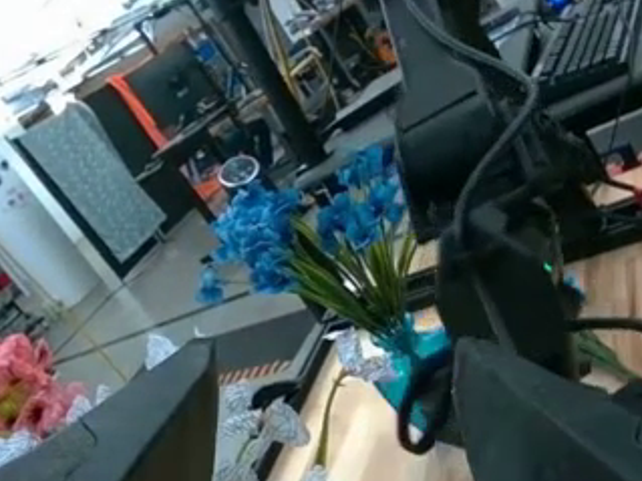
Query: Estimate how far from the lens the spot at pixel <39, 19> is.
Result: 17.3 ft
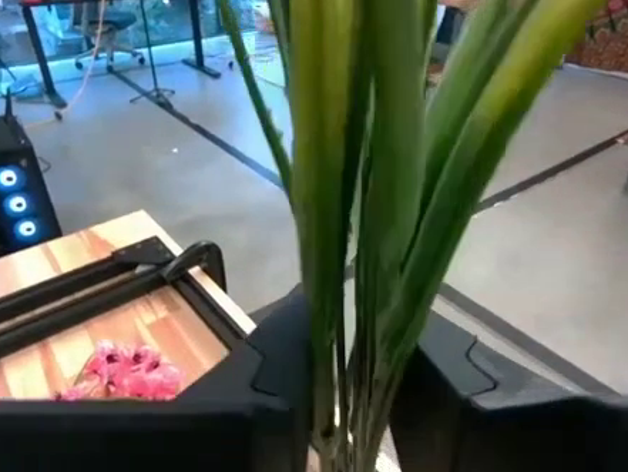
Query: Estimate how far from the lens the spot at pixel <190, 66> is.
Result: 14.3 ft
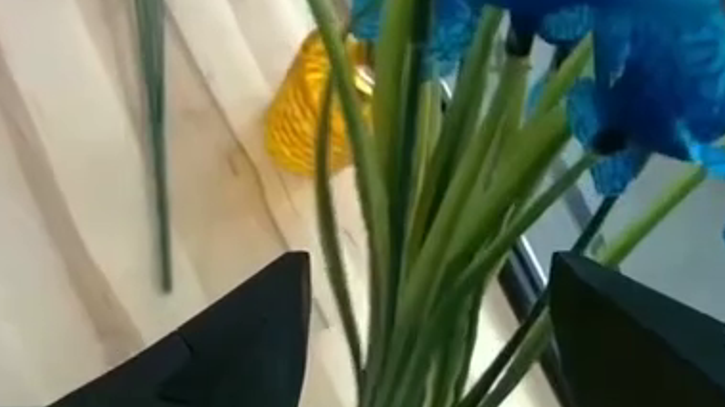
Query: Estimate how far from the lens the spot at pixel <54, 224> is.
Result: 1.0 ft
